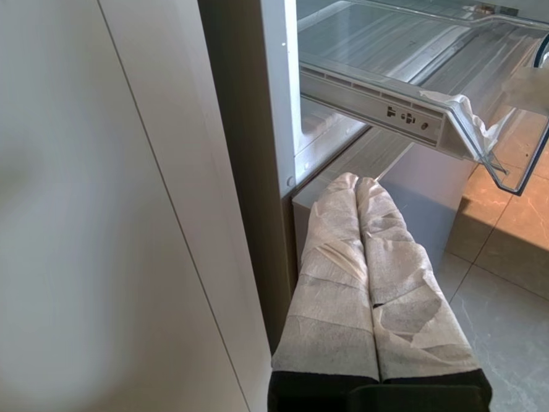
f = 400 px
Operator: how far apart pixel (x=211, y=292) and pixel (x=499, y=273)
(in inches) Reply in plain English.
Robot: distance from pixel (x=211, y=292) to pixel (x=499, y=273) is roughly 45.5 in
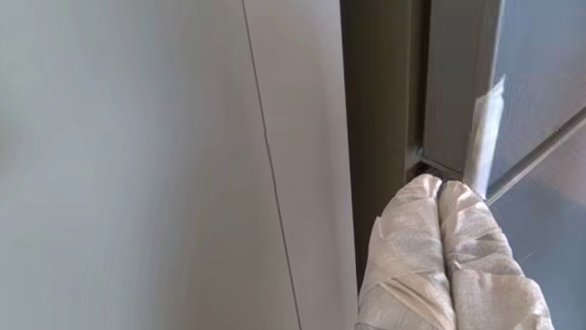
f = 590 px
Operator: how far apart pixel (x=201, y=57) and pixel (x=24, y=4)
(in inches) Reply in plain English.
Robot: distance from pixel (x=201, y=57) to pixel (x=24, y=4) is roughly 2.9 in
